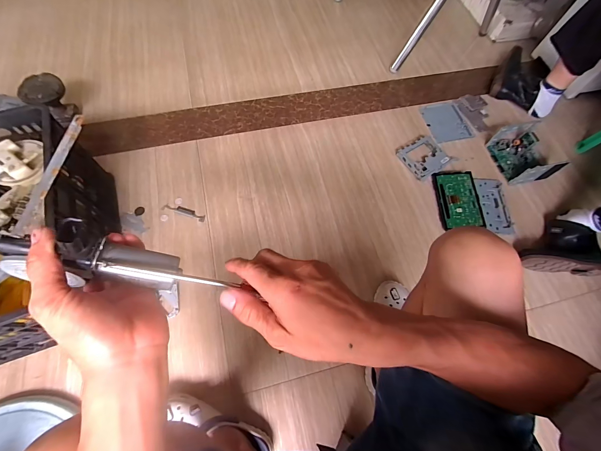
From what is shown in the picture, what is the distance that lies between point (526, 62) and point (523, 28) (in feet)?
0.48

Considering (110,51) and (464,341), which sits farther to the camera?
(110,51)

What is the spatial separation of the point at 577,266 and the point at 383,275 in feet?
1.69

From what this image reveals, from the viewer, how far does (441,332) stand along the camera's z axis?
0.26 meters

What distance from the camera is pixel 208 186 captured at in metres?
0.89

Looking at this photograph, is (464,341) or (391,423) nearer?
(464,341)

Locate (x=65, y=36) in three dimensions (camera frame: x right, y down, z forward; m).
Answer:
(-0.964, -0.773, 1.146)

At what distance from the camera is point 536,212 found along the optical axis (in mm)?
894

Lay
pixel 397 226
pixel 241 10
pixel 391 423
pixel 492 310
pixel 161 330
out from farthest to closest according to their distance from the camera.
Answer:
pixel 241 10
pixel 397 226
pixel 391 423
pixel 492 310
pixel 161 330

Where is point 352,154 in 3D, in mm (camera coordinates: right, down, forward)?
(181, -248, 970)

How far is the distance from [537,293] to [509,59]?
33.07 inches

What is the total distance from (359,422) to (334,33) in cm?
142.2

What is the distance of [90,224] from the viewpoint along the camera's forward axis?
2.258ft

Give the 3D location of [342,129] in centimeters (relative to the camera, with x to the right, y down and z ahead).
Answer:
(15.4, -34.9, 101.6)

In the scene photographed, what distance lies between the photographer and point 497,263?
0.34 m

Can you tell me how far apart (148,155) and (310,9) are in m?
1.00

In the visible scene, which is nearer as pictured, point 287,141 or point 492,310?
point 492,310

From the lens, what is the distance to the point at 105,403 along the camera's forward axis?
200 millimetres

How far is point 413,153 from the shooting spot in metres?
0.97

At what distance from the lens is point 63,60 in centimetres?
109.4

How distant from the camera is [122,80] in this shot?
3.500 feet

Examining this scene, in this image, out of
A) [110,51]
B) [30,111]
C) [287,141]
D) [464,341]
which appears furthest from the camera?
[110,51]

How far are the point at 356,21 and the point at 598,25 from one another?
84.2 centimetres
